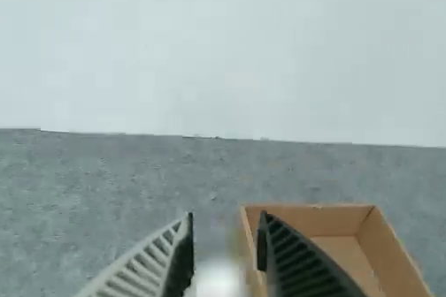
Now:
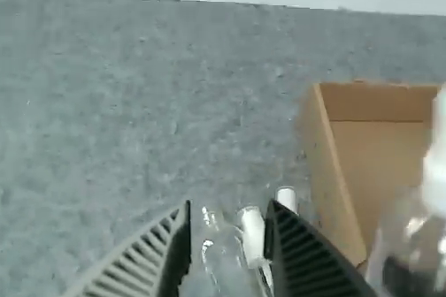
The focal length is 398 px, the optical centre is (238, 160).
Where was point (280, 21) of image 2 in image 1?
[212, 151]
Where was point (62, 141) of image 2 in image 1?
[2, 271]
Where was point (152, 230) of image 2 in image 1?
on the gripper
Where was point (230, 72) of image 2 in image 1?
[168, 197]
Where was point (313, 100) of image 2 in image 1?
[240, 221]
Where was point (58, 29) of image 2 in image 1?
[7, 163]
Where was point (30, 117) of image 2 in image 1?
out of view
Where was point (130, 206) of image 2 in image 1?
out of view
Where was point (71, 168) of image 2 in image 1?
out of view
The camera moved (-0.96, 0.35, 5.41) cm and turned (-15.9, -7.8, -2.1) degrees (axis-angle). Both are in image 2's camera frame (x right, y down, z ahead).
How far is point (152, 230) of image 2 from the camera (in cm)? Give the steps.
In image 1: it moves with the camera, so can't triangulate
Estimated depth ≈ 11.3 cm
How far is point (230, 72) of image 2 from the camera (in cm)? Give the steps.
In image 1: (168, 197)
Lens distortion: small
With the camera's turn undone = (168, 197) rotated by (15.9, 7.8, 2.1) degrees = (223, 84)
Disparity in y = 84 − 72 = 12 px
Pixels from centre = 84 − 160 = -76 px
Depth = (focal length × move down − pixels from centre × move ahead) / disparity = (398 × 0.35 − (-76) × 5.41) / 12 = (139.3 − (-411.16)) / 12 = 550.46 / 12 = 45.9 cm
